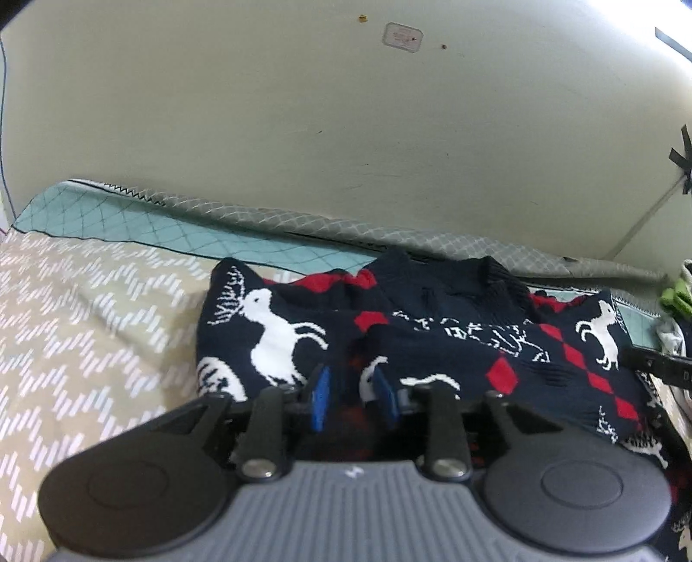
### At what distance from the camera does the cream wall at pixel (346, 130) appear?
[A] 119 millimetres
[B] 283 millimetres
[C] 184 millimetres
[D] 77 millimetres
[B]

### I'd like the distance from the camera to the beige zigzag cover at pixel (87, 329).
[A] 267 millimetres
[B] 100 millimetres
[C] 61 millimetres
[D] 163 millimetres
[D]

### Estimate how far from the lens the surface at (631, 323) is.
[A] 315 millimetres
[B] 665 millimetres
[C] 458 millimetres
[A]

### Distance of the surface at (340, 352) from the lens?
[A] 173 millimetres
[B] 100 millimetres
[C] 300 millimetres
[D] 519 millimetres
[A]

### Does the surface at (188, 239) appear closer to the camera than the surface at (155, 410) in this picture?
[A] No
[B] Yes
[A]

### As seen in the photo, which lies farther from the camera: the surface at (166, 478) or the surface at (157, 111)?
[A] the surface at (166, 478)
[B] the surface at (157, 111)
[B]

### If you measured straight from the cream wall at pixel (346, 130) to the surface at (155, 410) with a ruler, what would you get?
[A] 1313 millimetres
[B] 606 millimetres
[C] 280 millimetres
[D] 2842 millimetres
[C]

